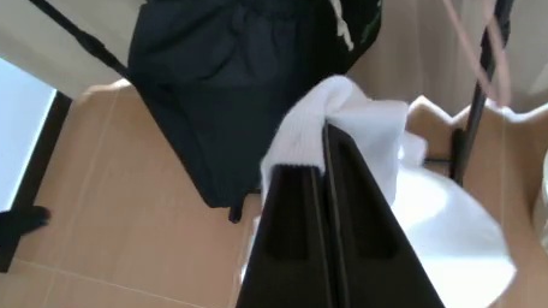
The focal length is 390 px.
Can you estimate how far the spot at pixel (72, 232) is from the spot at pixel (75, 297)? (in metres) Going straight from the spot at pixel (75, 297) to the spot at pixel (72, 232) covers 0.28 metres.
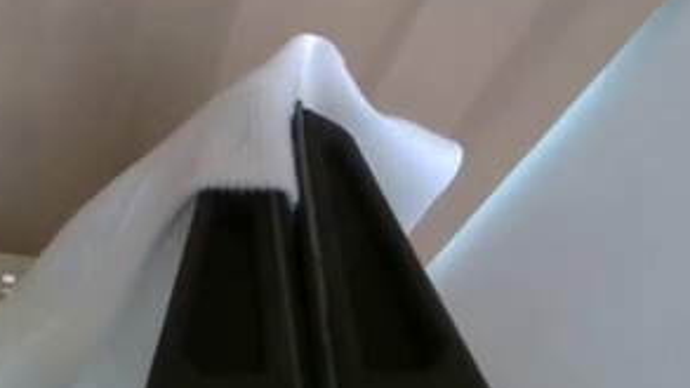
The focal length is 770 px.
Can you estimate how far the spot at pixel (660, 71) is from the spot at pixel (229, 45)? (in metres) Going straight from the spot at pixel (229, 45) to the spot at pixel (660, 71) covers 0.44 metres.
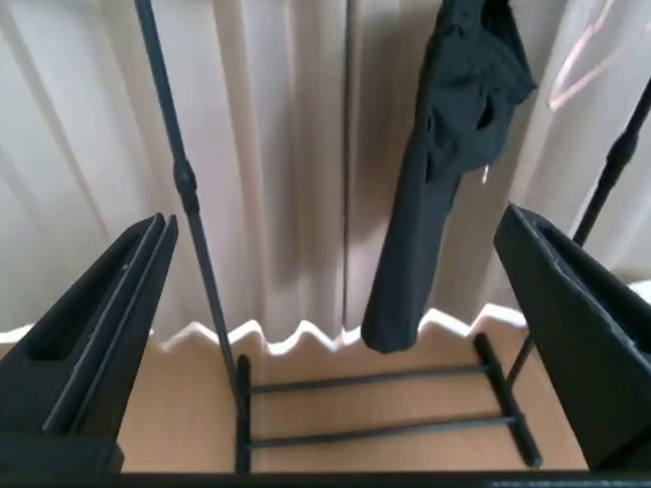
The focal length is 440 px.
Can you estimate how far the spot at pixel (181, 301) is from the spot at pixel (407, 441)? (in metres) Going straight from the spot at pixel (407, 441) to the spot at pixel (181, 301) covers 0.77 metres.
